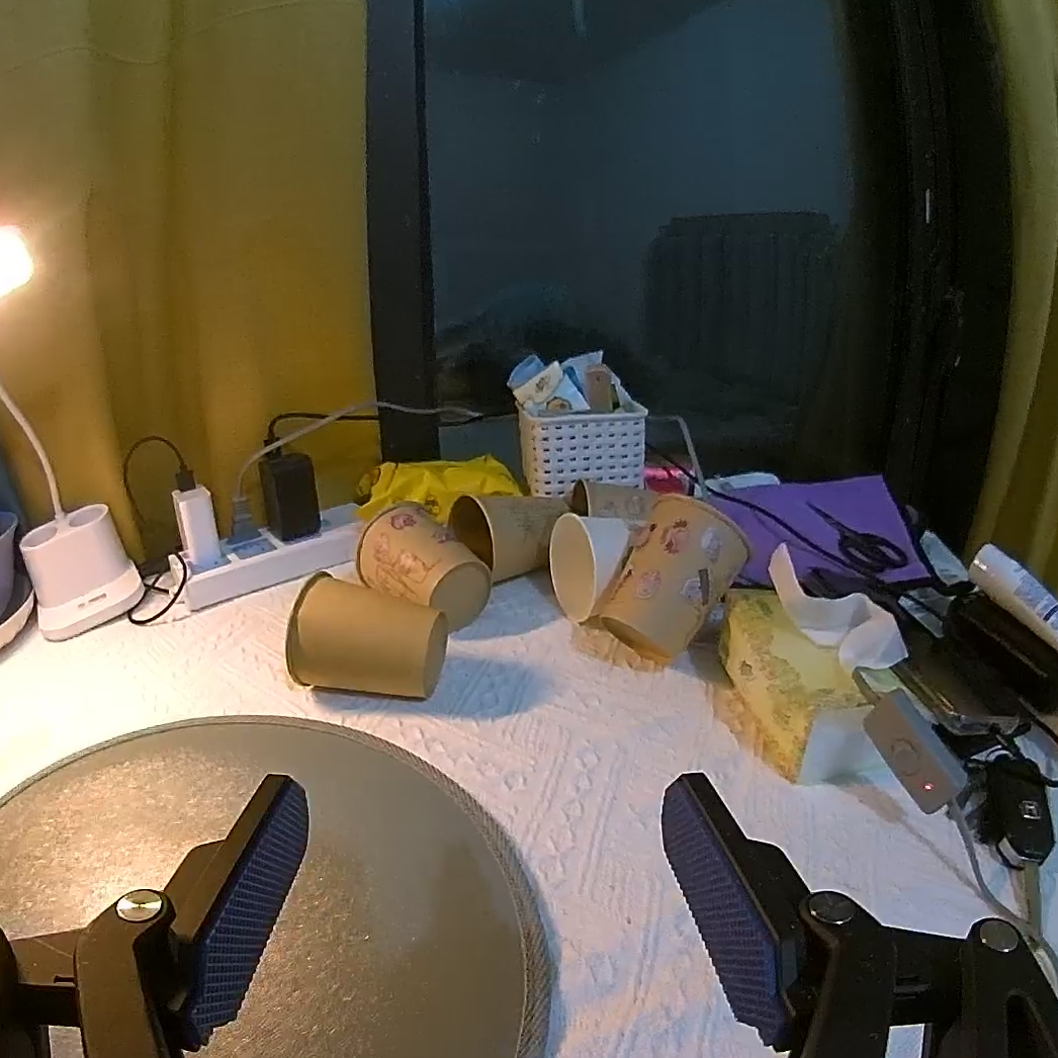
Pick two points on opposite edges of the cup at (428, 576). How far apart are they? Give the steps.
Physical span: about 9.9 cm
Opposite edges: (369, 523), (475, 618)
Apparent span = sqrt((475 - 369)^2 + (618 - 523)^2) = 142 px
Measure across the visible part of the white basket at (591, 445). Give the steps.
Physical span: about 10.1 cm
Opposite edges: (522, 453), (644, 450)
Apparent span = sqrt((644 - 522)^2 + (453 - 450)^2) = 122 px
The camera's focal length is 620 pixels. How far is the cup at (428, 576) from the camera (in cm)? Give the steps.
Depth = focal length * physical span / apparent span = 620 * 9.9 / 142 = 43.2 cm
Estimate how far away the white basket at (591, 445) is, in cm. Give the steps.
Depth = focal length * physical span / apparent span = 620 * 10.1 / 122 = 51.3 cm
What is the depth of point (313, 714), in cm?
34.5
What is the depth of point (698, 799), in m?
0.101
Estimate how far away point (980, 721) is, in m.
0.239
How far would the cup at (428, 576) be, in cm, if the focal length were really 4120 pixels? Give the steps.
Depth = focal length * physical span / apparent span = 4120 * 9.9 / 142 = 287.2 cm
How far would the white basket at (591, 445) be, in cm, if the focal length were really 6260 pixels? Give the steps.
Depth = focal length * physical span / apparent span = 6260 * 10.1 / 122 = 518.2 cm
